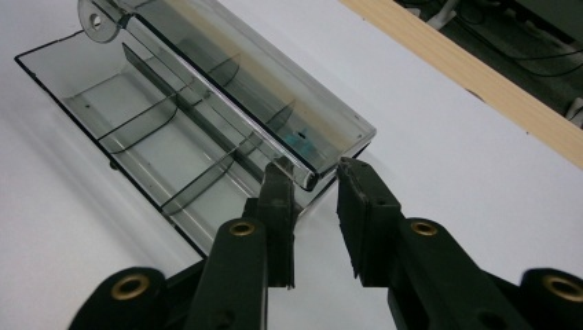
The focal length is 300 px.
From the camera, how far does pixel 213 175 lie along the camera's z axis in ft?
0.645

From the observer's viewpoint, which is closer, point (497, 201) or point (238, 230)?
point (238, 230)

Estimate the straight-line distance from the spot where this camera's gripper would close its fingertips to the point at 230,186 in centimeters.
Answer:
10.8

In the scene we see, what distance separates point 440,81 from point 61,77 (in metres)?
0.322

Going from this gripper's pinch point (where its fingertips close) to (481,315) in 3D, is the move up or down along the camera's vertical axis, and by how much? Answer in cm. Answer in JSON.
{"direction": "down", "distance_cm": 1.8}

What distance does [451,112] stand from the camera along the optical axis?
0.932ft

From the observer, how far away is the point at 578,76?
146.5 centimetres

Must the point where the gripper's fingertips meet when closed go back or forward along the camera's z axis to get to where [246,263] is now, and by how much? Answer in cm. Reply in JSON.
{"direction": "back", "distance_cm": 5.3}

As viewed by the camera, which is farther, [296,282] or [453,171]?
[453,171]

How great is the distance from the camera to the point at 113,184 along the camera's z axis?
0.636ft

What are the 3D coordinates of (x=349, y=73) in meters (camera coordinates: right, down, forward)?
(0.056, -0.086, 0.282)

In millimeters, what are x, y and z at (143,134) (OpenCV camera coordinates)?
(-103, -21, 208)

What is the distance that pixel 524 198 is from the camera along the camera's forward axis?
0.833 ft

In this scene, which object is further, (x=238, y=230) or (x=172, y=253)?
(x=172, y=253)

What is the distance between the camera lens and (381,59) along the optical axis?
29.9 centimetres

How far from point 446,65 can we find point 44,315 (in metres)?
0.418

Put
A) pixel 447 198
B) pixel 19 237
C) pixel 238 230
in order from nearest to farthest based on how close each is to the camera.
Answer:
1. pixel 238 230
2. pixel 19 237
3. pixel 447 198

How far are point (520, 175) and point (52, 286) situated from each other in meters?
0.355

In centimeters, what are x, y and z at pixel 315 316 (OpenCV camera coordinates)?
(1.5, 9.3, 18.2)

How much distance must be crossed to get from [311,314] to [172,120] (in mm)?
164

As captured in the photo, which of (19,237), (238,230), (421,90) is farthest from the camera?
(421,90)

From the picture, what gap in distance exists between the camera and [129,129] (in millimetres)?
193

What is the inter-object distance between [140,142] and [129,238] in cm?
6.7

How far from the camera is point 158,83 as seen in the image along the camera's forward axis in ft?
0.703

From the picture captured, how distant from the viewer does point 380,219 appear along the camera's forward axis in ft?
0.244

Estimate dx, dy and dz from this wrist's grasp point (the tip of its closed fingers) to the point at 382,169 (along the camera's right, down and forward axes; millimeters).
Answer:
(65, -2, 127)

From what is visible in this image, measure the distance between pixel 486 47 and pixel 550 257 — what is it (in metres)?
1.549
